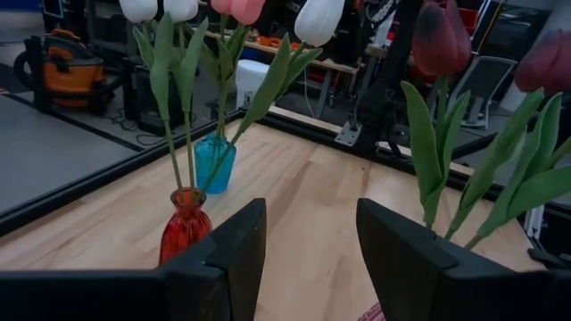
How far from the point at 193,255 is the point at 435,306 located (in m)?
0.05

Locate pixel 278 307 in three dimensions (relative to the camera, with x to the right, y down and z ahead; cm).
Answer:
(-1.0, 17.1, 34.2)

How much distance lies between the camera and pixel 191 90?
0.32 metres

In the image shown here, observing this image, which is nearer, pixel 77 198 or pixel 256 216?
pixel 256 216

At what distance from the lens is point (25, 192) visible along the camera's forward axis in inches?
59.43

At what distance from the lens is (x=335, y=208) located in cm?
54.0

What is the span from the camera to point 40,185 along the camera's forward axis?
1578 millimetres

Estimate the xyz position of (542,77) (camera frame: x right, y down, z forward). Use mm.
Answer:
(174, -59, 196)

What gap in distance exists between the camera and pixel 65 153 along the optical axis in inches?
74.16

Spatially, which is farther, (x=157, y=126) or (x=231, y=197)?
(x=157, y=126)

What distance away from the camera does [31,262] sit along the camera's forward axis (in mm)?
330

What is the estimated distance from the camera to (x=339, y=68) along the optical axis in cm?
263.8

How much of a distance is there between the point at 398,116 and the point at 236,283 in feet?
2.49

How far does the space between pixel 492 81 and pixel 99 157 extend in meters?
3.29

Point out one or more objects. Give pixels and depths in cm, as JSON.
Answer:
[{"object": "red vase", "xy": [186, 229], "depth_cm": 32.2}]

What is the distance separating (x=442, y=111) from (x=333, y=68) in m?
2.68

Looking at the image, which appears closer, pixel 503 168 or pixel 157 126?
pixel 503 168

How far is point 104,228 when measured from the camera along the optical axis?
393 millimetres
